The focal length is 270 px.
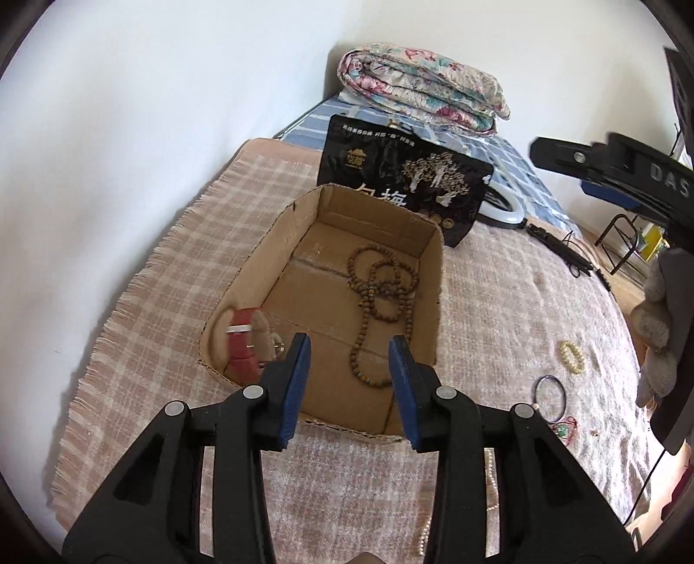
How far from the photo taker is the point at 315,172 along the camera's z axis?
1.540 ft

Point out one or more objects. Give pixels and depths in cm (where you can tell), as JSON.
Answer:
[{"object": "open cardboard box", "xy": [434, 278], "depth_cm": 27.6}, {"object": "red-strapped watch", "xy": [243, 347], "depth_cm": 19.0}, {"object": "brown bead necklace", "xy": [382, 295]}, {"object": "dark bangle", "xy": [550, 393]}, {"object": "pearl strand", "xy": [490, 482]}, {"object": "pearl bracelet", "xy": [571, 356]}]

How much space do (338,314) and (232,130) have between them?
402 mm

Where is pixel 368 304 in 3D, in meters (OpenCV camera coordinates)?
(0.022, 0.033, 0.289)

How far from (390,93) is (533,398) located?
1090mm

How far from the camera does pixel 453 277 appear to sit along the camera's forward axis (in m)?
0.36

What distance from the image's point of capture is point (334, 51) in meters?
0.83

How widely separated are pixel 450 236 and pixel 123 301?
0.45 metres

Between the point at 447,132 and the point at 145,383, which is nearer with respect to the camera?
the point at 145,383

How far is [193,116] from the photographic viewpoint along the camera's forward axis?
292mm

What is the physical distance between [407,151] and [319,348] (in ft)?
0.88

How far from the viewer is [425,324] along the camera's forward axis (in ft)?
0.81

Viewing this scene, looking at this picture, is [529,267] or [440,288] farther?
[529,267]

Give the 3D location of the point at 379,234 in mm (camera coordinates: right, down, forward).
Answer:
(42, -53, 358)

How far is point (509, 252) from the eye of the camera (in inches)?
17.04

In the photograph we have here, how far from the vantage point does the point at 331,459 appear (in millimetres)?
188

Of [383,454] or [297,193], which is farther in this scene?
[297,193]

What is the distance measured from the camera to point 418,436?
0.07 metres
